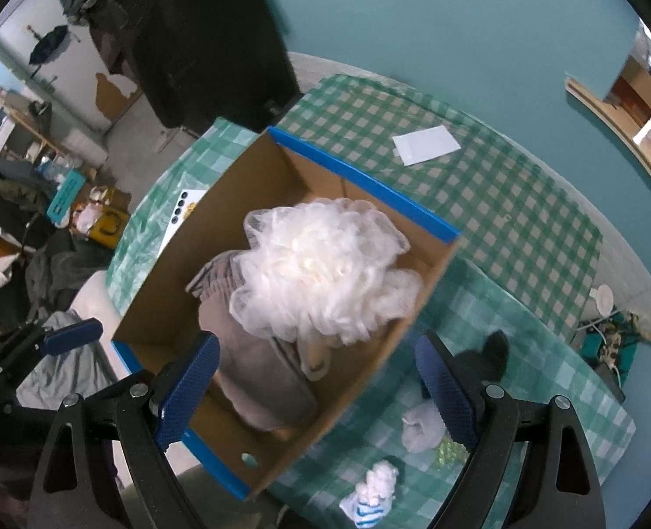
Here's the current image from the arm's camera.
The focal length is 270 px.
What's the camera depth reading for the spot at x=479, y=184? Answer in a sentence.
The camera's distance to the spot at x=479, y=184 comes out to 0.654 meters.
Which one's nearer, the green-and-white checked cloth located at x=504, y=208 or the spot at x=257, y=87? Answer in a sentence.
The green-and-white checked cloth located at x=504, y=208 and the spot at x=257, y=87 differ in depth, and the closer of them is the green-and-white checked cloth located at x=504, y=208.
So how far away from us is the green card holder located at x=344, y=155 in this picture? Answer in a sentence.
No green card holder in view, so I can't say.
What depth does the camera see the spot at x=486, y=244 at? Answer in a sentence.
The range from the camera to the spot at x=486, y=244 is 0.615 meters.
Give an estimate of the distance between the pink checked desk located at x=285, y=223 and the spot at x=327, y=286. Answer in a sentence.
No pink checked desk in view, so I can't say.
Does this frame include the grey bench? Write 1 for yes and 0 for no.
0
